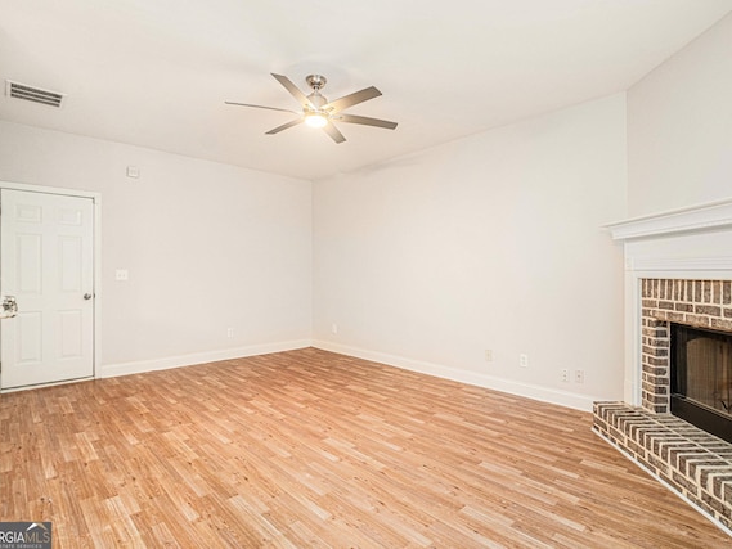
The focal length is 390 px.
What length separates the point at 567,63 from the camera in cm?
276

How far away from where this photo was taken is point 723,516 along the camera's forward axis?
1769 millimetres

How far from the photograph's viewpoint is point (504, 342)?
394 cm

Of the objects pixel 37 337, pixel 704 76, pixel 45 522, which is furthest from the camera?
pixel 37 337

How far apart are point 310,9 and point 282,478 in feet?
9.04

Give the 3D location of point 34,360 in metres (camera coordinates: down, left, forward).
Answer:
(0.91, 3.49, 4.26)

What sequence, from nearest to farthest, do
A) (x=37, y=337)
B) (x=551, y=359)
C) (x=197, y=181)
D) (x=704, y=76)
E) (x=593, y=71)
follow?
(x=704, y=76) → (x=593, y=71) → (x=551, y=359) → (x=37, y=337) → (x=197, y=181)

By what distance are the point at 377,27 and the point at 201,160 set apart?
373cm

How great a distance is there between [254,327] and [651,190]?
5.11 m

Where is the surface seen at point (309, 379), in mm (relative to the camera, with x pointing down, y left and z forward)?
(1211, 641, 4500)

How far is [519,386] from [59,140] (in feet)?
18.1

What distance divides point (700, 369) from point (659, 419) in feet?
1.44

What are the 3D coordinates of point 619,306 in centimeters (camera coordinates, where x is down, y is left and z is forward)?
(27, -211, 314)

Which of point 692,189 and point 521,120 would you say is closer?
point 692,189

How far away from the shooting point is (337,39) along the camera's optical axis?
2540mm

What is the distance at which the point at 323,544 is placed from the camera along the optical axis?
177 centimetres

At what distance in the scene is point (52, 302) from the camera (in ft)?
14.3

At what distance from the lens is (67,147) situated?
14.6 feet

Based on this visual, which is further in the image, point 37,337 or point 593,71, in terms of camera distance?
point 37,337

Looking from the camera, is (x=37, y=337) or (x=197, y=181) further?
(x=197, y=181)

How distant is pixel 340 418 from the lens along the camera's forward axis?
3.30 meters

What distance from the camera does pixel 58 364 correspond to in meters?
4.40

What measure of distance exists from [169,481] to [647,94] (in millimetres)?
4230
